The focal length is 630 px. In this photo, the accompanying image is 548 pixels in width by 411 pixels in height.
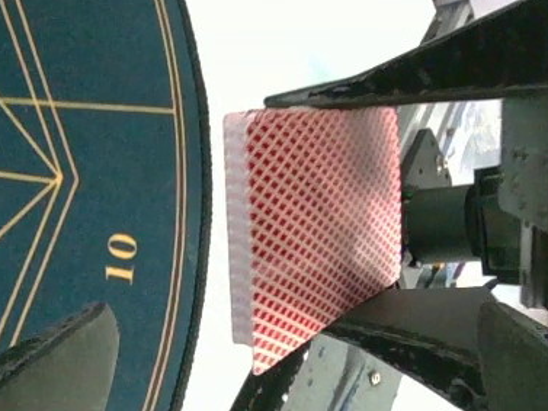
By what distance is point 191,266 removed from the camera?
0.33 metres

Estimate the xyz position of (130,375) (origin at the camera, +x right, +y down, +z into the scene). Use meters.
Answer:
(-0.068, 0.081, 0.295)

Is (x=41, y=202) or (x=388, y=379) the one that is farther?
(x=388, y=379)

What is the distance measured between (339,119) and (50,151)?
0.485 ft

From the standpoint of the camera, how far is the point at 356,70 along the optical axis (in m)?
0.50

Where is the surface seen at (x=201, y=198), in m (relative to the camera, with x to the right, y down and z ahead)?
(-0.039, -0.004, 0.343)

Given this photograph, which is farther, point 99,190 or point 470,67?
point 99,190

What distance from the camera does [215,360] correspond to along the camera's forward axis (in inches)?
13.58

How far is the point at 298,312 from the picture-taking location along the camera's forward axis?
168mm

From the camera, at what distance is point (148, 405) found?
11.84 inches

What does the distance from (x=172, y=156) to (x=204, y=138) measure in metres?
0.03

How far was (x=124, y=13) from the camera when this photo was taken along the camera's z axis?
0.31m

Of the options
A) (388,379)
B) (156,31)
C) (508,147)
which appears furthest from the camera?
(388,379)

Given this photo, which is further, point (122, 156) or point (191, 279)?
point (191, 279)

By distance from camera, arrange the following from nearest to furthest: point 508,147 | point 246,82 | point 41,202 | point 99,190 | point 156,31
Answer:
point 508,147 → point 41,202 → point 99,190 → point 156,31 → point 246,82

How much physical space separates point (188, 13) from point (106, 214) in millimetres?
125

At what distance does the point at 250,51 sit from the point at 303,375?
0.21 metres

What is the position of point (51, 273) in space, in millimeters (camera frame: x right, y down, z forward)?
(-94, 29, 268)

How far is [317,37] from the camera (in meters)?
0.46

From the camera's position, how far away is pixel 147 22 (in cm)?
32.1

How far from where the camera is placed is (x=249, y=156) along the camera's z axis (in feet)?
0.48

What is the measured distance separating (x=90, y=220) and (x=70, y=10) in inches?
3.71

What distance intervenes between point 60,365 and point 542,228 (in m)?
0.13
